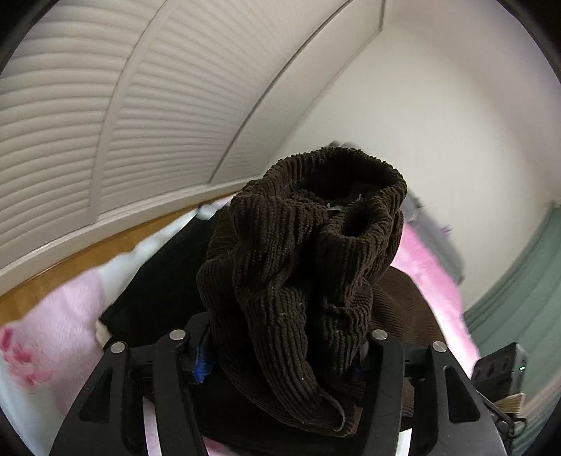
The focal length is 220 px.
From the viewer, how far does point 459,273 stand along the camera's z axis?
157.9 centimetres

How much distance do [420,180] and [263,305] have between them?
87.92 inches

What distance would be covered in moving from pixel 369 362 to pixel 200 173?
4.462 ft

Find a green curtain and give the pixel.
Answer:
[518,288]

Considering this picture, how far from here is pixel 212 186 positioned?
1491mm

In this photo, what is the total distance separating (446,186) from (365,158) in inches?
90.32

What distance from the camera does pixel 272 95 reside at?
116.0 centimetres

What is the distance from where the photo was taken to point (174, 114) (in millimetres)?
690

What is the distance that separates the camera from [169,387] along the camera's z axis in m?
0.045

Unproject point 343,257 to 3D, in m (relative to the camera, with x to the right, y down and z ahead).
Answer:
(0.020, 0.006, 0.062)

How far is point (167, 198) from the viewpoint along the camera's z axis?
41.91 inches

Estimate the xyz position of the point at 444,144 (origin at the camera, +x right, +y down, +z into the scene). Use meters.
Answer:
(1.642, -0.920, 1.498)

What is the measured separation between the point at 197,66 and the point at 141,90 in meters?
0.240

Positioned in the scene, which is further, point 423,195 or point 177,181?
point 423,195

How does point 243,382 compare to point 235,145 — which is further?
point 235,145

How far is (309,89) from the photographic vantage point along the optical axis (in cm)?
146.6

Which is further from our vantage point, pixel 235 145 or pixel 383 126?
pixel 383 126

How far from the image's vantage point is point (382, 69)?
1.451m
